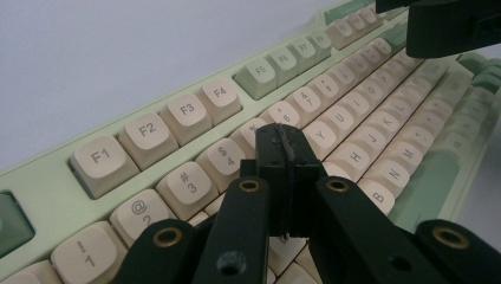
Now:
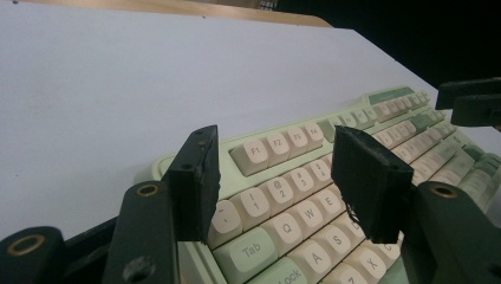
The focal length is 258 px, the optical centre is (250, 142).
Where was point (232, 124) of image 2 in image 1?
[124, 98]
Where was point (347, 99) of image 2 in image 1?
[304, 22]
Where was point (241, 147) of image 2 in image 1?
[74, 155]
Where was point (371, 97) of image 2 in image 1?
[328, 14]
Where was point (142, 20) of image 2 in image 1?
out of view
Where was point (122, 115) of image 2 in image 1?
out of view
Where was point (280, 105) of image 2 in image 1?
[203, 52]
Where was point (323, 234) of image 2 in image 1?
hidden
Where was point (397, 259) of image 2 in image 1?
hidden
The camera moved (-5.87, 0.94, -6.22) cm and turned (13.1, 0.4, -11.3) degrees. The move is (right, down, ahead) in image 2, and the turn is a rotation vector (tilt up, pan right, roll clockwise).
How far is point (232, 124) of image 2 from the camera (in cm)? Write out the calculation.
Match in image 1: (124, 98)
Lens distortion: small
Without the rotation = (124, 98) rotated by (-13.1, -0.4, 11.3) degrees = (130, 134)
Shift in x = 130 - 232 = -102 px
Pixels from centre = 130 - 250 = -120 px
Depth = (focal length * move right - pixels from centre * move ahead) / shift = (258 * (-5.87) - (-120) * (-6.22)) / (-102) = (-1514.46 - 746.4) / (-102) = -2260.86 / (-102) = 22.2 cm
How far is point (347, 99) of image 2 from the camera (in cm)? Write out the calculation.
Match in image 1: (304, 22)
Lens distortion: small
Without the rotation = (304, 22) rotated by (-13.1, -0.4, 11.3) degrees = (314, 99)
Shift in x = 314 - 347 = -33 px
Pixels from centre = 314 - 250 = 64 px
Depth = (focal length * move right - pixels from centre * move ahead) / shift = (258 * (-5.87) - 64 * (-6.22)) / (-33) = (-1514.46 - (-398.08)) / (-33) = -1116.38 / (-33) = 33.8 cm
